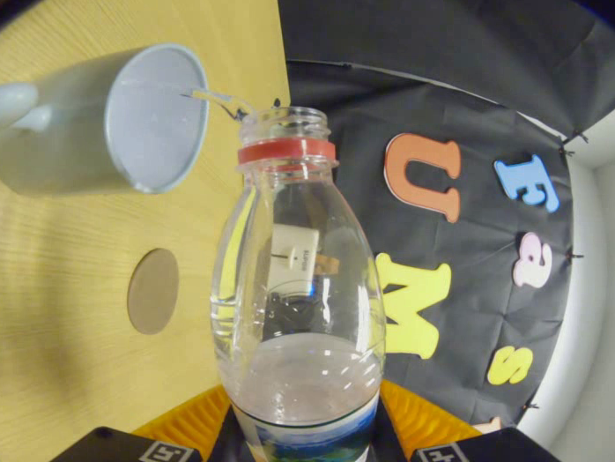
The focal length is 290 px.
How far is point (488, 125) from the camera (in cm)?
91.8
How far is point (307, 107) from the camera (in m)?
0.877
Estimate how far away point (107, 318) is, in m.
0.236
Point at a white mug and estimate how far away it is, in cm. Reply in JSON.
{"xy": [97, 128], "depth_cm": 6.6}
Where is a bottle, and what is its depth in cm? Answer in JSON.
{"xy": [296, 291], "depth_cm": 8.6}
